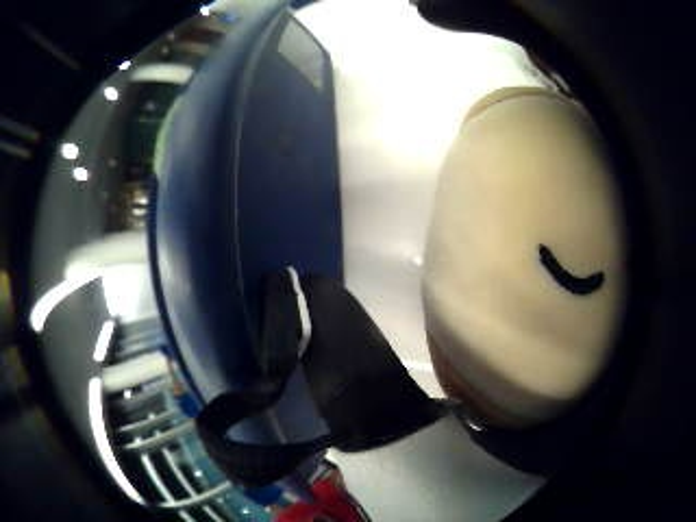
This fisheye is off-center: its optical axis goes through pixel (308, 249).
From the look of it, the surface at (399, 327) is 11.5 cm from the camera.
